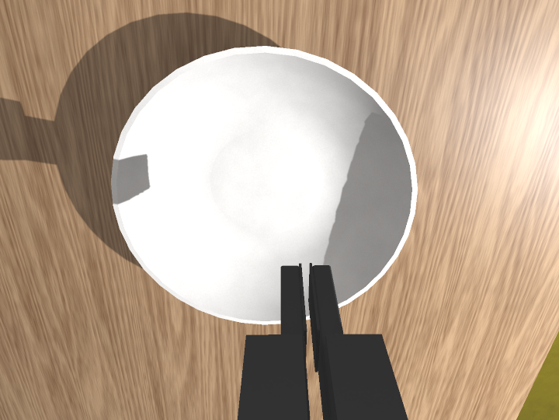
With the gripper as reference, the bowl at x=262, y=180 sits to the left.
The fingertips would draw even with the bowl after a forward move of 101 mm.
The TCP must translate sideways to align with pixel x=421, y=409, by 121 mm right.
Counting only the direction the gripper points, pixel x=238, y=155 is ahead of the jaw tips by 101 mm.
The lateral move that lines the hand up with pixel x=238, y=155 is 37 mm left.
